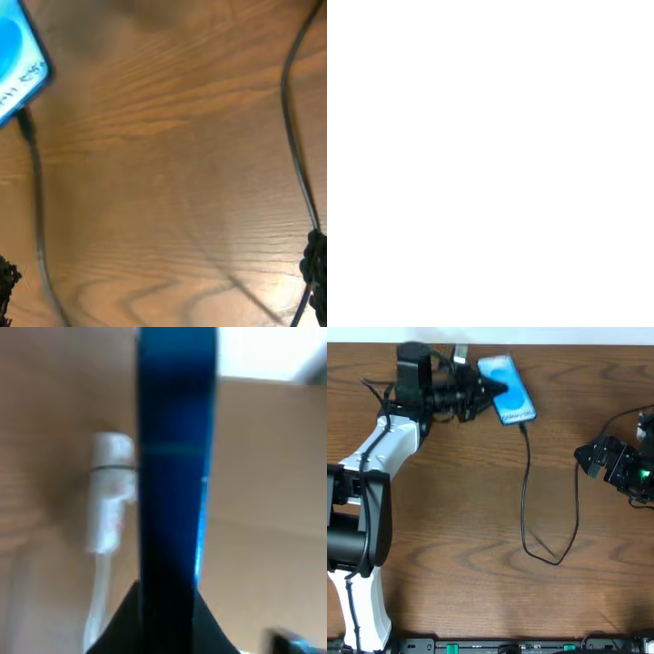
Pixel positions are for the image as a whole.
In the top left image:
Q1. Would the phone seen at 6,54 remain out ahead of the end effector after it moves 0.4 m forward? Answer in JSON.
A1. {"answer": false}

Q2. To center the gripper on the phone seen at 6,54, go left or right? Answer in JSON.
A2. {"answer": "left"}

Q3. In camera terms, does the TCP go up or down to point at the phone seen at 6,54? Answer in JSON.
A3. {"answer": "up"}

